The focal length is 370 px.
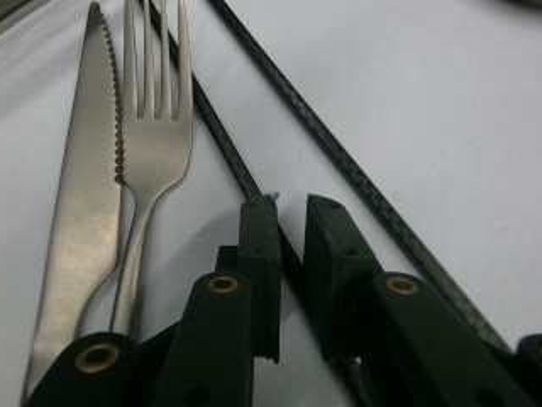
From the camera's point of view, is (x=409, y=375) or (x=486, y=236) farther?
(x=486, y=236)

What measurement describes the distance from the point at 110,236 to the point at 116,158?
0.03 metres

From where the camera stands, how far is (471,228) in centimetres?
12.3

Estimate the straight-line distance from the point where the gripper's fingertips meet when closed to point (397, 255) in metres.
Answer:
0.04

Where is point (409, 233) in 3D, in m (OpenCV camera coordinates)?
(0.045, 0.010, 0.121)

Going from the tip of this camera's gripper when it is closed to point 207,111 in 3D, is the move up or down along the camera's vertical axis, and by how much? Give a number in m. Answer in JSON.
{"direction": "up", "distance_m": 0.040}

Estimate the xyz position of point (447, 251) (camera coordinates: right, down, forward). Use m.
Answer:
(0.057, 0.016, 0.121)

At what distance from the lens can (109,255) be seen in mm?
112

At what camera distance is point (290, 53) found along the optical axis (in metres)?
0.14

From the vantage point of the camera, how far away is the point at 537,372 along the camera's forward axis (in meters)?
0.06

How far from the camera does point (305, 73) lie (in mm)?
136

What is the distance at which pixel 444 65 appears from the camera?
13.9 cm

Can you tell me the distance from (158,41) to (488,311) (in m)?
0.15

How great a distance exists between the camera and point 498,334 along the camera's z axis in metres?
0.12

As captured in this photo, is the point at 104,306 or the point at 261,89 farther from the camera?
the point at 261,89

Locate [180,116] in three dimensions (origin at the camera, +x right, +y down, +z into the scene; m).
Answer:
(-0.032, -0.030, 0.127)

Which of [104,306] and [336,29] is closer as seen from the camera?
[104,306]

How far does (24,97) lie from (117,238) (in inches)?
2.67

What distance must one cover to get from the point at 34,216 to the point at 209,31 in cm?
9.2

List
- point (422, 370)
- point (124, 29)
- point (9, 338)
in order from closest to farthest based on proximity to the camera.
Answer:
point (422, 370)
point (9, 338)
point (124, 29)

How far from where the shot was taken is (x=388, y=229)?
0.402 ft

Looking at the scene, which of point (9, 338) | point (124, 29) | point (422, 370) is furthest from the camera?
point (124, 29)

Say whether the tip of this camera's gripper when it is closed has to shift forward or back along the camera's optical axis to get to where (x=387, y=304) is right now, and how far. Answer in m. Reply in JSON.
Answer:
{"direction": "back", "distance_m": 0.049}

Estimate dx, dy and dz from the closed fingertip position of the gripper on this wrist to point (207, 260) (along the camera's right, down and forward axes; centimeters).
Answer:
(-2.6, 1.1, 0.5)

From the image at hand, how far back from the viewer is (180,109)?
0.13m

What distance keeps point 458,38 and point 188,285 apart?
0.13m

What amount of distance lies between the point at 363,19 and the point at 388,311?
0.396ft
